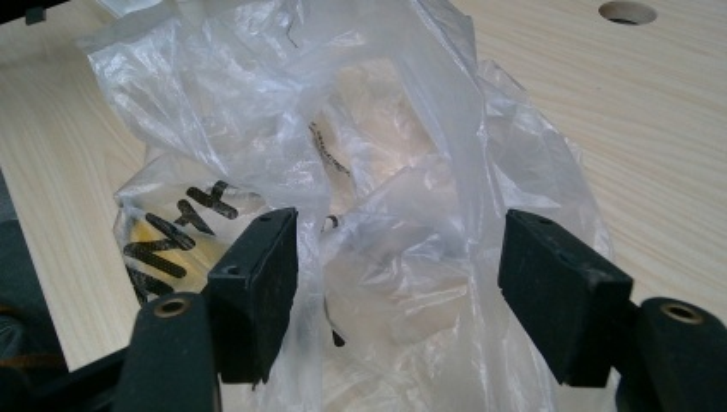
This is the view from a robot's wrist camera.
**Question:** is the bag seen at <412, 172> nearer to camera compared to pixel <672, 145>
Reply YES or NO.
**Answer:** YES

